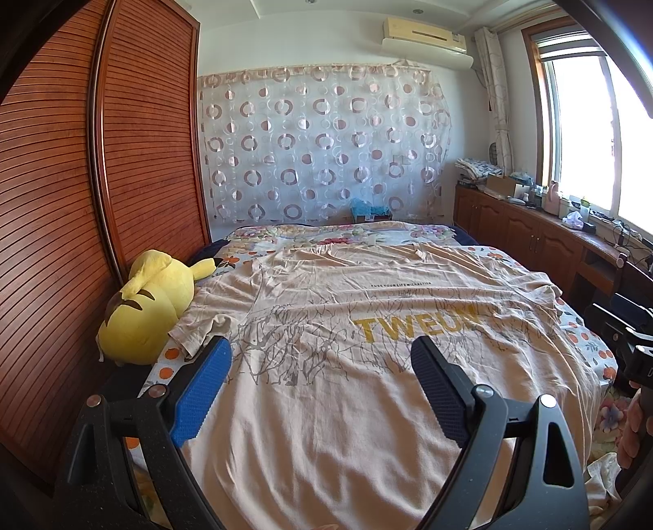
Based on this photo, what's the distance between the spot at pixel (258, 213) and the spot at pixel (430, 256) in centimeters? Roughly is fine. Best guess: 194 cm.
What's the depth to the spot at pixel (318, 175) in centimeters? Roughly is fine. I'd say 207 cm.
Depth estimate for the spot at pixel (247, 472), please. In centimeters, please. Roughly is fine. 14 cm from the camera.
